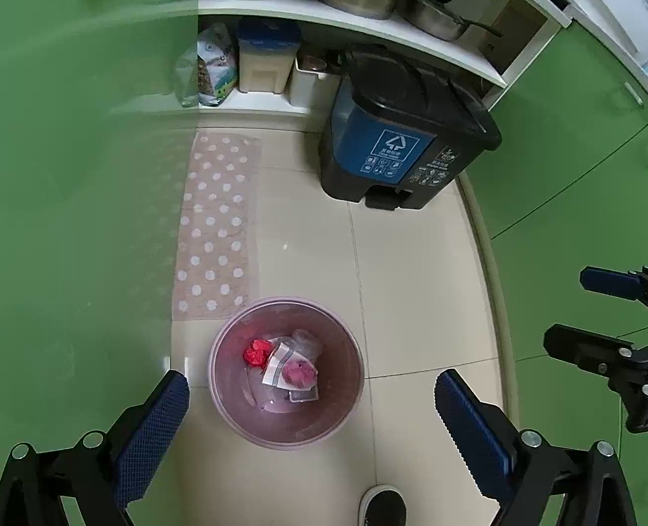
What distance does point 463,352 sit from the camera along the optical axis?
79.5cm

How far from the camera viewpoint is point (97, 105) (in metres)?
0.196

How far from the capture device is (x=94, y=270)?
9.26 inches

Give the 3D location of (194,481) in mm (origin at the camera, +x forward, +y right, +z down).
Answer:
(497, -282, 473)

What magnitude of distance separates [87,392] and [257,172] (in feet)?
2.461

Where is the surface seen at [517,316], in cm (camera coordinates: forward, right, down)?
(76.9, 57.9, 14.5)

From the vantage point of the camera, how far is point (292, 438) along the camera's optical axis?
379 millimetres

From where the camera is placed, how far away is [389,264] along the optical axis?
83.9cm

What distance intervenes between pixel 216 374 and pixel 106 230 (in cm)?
23.5

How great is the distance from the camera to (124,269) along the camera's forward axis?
12.78 inches

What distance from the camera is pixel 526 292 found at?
73.6 centimetres

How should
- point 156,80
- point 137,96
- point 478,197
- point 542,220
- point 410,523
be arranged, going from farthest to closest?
point 478,197, point 542,220, point 410,523, point 156,80, point 137,96

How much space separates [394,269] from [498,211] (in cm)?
41.1

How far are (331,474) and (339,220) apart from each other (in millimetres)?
662

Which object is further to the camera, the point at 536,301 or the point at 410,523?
the point at 536,301

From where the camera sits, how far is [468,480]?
2.110 feet

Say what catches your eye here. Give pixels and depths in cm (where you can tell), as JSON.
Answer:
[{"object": "red scrap", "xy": [256, 352], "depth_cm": 53.5}, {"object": "crumpled pink paper ball", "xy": [300, 373], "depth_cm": 53.9}, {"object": "pink plastic waste bin", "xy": [229, 401]}, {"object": "dotted mat", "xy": [217, 223], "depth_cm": 74.9}]

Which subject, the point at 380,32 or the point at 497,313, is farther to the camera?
the point at 497,313
